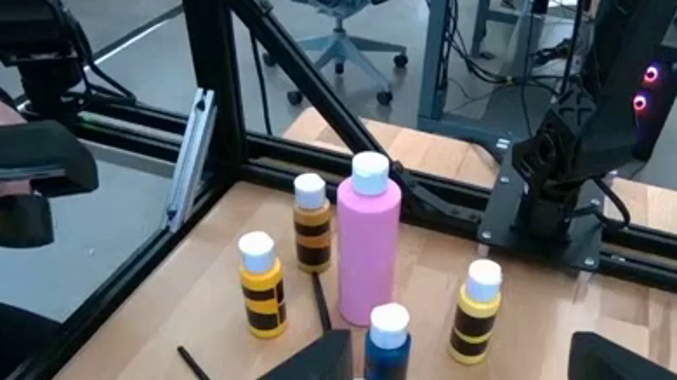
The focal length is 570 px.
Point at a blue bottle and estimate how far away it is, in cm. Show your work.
Pixel: (387, 340)
Endpoints: (365, 355), (408, 360)
Size in the image = √((408 - 365)² + (360 - 355)²) = 43 px
Actual size ≈ 3.1 cm
Depth = focal length × actual size / size in the image = 570 × 3.1 / 43 = 41.1 cm
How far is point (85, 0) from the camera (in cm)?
307.6
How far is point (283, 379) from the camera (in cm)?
8.1
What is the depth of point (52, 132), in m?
0.343
